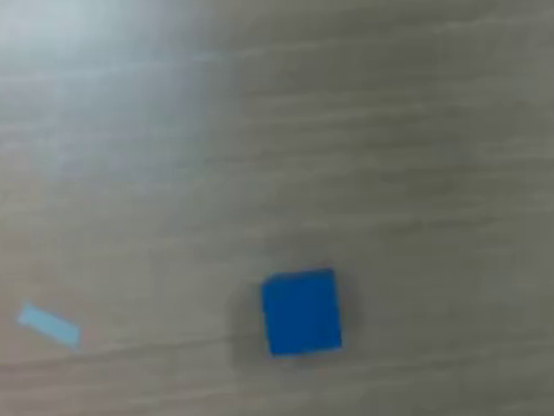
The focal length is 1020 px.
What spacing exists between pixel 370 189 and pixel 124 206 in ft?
0.299

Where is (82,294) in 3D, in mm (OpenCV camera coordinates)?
(-71, 32, 390)

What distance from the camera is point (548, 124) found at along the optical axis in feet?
1.224

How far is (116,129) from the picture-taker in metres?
0.384

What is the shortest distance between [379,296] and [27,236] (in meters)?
0.132

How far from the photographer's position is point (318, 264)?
0.384 metres

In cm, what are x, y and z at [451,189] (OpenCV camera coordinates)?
(6.5, -0.7, 37.8)

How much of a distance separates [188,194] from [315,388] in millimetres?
87

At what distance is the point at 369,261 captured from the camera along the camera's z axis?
382 millimetres

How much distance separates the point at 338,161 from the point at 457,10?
0.233 feet

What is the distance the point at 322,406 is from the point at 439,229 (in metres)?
0.080

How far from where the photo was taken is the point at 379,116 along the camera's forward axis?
377 millimetres

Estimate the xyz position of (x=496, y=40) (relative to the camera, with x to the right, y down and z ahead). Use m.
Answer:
(0.081, -0.062, 0.372)

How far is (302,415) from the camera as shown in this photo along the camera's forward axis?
0.389 metres

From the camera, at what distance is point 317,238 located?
0.383m

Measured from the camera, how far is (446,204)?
378mm

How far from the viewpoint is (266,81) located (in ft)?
1.243

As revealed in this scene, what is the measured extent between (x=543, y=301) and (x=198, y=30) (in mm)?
164
